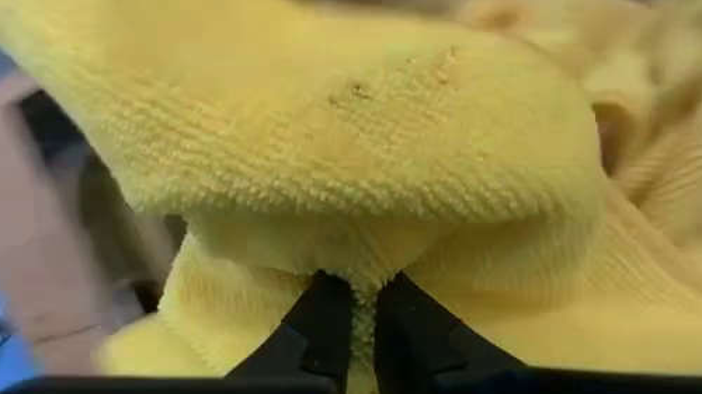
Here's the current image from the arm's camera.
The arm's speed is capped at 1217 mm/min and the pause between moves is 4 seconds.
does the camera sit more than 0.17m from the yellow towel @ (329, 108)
No.
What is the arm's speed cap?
The arm's speed is capped at 1217 mm/min.
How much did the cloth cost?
The photo can't show what the cloth cost.
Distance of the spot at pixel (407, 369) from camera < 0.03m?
No.
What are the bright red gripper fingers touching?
The gripper fingers are black, not red, and they are touching the cloth.
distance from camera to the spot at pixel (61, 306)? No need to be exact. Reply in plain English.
It's roughly 0.29m from the lens.
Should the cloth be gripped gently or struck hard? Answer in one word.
Gently
